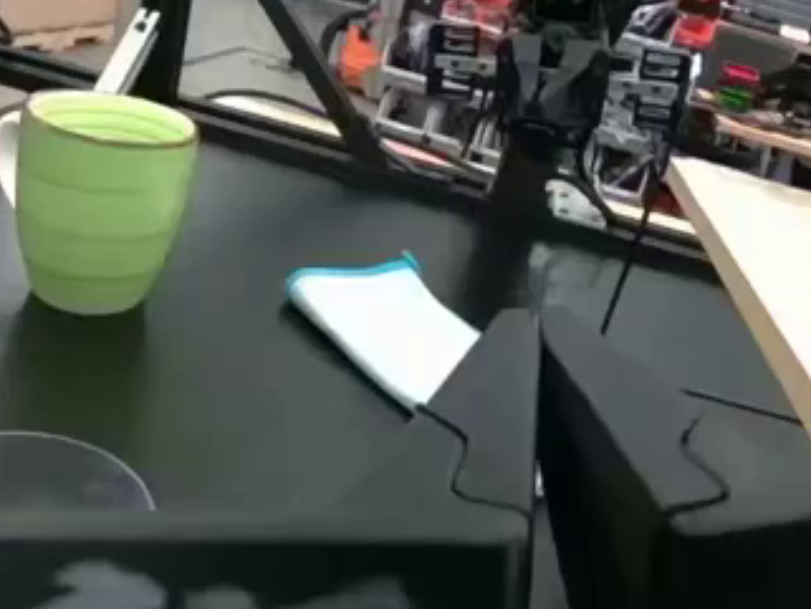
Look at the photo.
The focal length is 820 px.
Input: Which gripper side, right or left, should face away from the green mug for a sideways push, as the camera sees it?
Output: Right
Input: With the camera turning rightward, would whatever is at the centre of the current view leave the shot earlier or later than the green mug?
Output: Later
